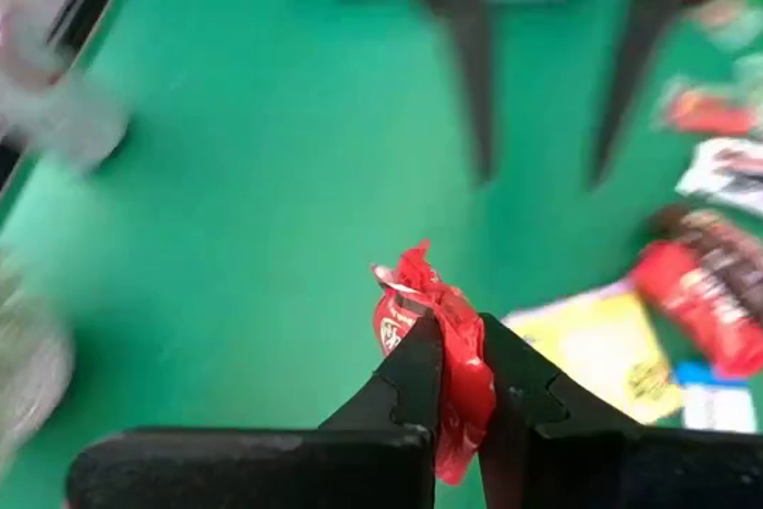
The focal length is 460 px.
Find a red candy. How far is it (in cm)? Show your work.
Location: (673, 282)
Edge pixels: (684, 327), (725, 289)
Apparent size = sqrt((725 - 684)**2 + (327 - 289)**2) = 56 px
Actual size ~ 2.9 cm
Depth = focal length * actual size / apparent size = 460 * 2.9 / 56 = 23.8 cm
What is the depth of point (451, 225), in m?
0.30
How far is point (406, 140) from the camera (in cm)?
32.7
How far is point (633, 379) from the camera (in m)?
0.24
